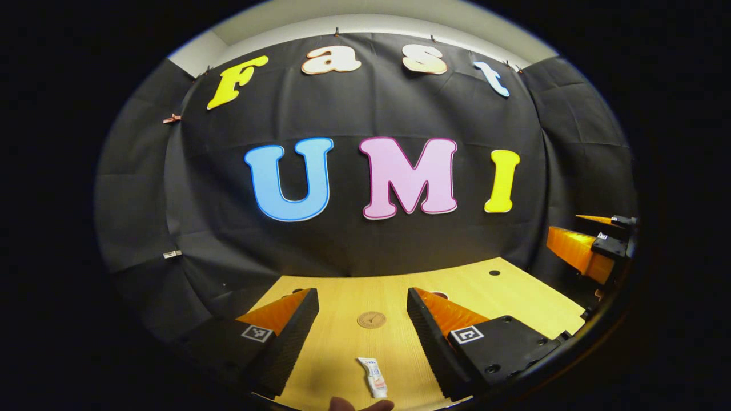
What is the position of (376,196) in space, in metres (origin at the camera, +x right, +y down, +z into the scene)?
(0.038, -0.051, 0.625)

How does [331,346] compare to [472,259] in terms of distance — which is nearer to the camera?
[331,346]

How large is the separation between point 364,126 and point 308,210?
39.0 cm

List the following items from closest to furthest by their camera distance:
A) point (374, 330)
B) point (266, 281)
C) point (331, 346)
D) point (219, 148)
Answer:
point (331, 346) → point (374, 330) → point (219, 148) → point (266, 281)

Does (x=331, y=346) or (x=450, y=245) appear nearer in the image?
(x=331, y=346)

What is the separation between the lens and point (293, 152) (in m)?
0.586

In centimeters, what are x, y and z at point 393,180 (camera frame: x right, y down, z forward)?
(9.9, -11.1, 61.3)

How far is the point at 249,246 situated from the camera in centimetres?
65.6

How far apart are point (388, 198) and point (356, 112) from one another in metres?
0.375

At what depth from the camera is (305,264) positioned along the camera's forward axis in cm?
73.4

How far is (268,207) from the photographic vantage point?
61.8cm

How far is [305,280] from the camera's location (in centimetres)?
73.6

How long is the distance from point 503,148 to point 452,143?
26.7 cm

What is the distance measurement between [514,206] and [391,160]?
0.643 metres

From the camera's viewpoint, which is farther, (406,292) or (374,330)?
(406,292)

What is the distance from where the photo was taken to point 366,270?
754 millimetres

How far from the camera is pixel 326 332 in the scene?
42.4cm

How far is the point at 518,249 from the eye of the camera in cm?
74.0

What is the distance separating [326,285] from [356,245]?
250mm

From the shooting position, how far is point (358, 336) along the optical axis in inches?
16.14

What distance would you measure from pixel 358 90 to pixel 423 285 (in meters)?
0.912

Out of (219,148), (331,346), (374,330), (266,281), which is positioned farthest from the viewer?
(266,281)

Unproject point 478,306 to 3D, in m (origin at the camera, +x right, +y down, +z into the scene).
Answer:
(0.402, 0.389, 0.465)
